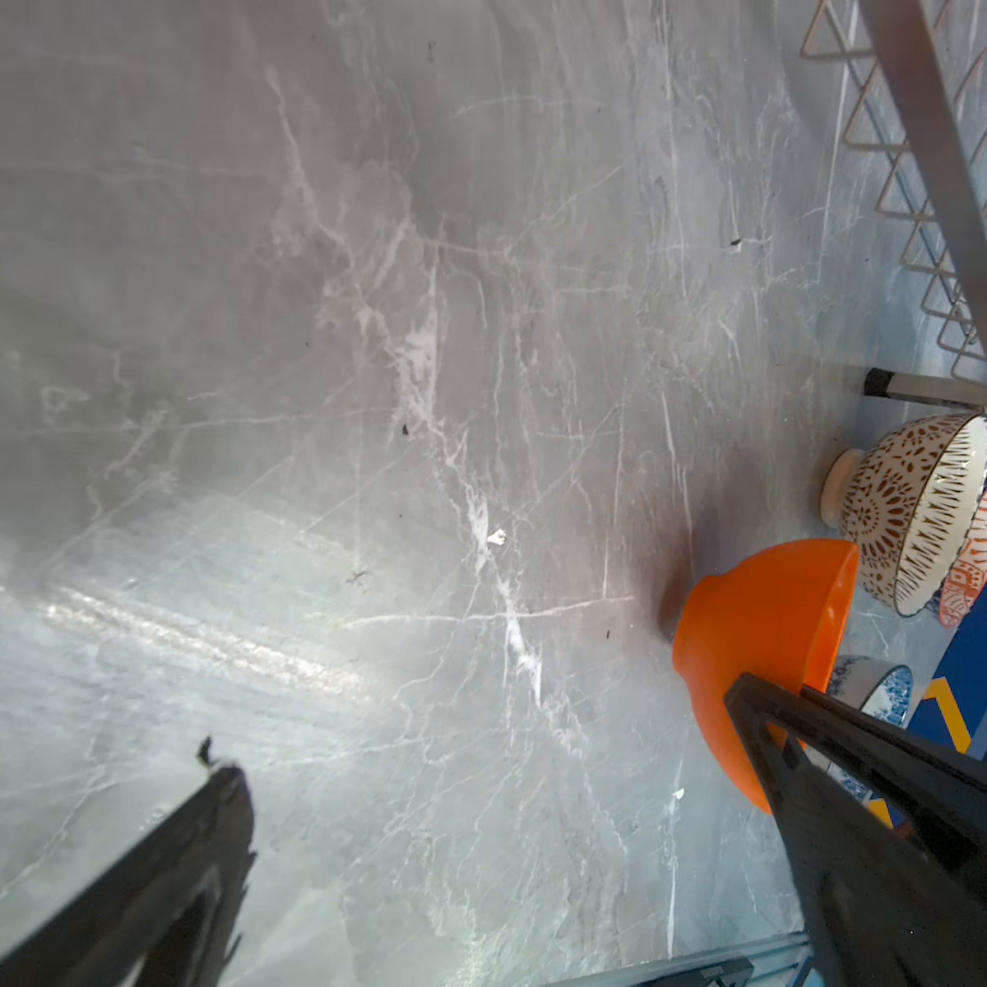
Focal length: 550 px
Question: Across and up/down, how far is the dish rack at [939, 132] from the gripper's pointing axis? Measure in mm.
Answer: right: 113 millimetres, up: 100 millimetres

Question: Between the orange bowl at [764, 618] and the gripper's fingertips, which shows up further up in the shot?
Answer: the orange bowl at [764, 618]

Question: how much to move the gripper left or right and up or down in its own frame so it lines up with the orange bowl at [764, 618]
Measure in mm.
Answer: right: 99 millimetres, down: 56 millimetres

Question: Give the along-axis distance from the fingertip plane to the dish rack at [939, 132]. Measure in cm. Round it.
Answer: 11 centimetres

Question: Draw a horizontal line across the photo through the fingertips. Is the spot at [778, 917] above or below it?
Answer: below

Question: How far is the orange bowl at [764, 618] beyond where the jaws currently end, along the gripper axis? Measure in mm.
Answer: 112 millimetres

